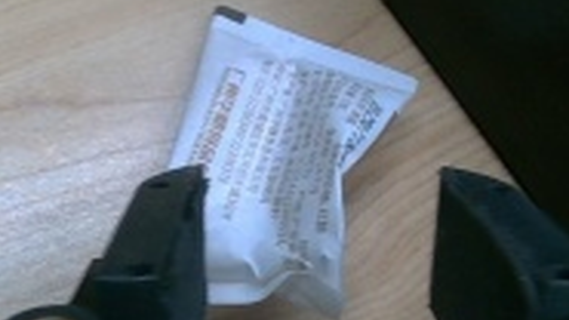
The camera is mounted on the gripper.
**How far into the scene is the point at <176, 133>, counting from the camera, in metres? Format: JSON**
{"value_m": 0.125}

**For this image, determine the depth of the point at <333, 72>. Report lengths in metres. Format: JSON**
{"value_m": 0.134}

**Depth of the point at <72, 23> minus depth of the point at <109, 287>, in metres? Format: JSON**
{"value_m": 0.066}

